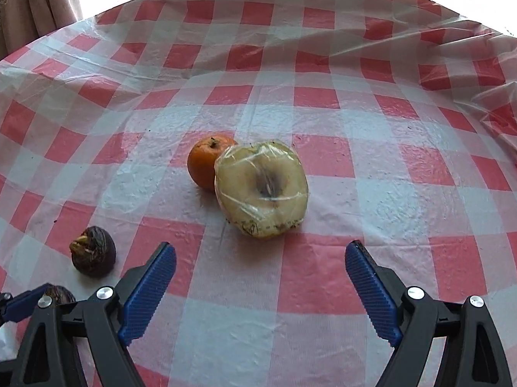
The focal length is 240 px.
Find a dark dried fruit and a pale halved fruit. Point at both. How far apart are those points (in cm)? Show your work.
Dark dried fruit: at (94, 252), depth ~ 13.3 cm
Pale halved fruit: at (260, 179), depth ~ 14.7 cm
Offset in the image plane ~ 13.0 cm
Depth offset = 14.7 - 13.3 = 1.4 cm
Distance = sqrt(offset in the image plane**2 + depth offset**2) = sqrt(13.0**2 + 1.4**2) = 13.1 cm
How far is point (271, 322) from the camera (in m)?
0.12
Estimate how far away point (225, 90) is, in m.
0.31
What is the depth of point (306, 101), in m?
0.28
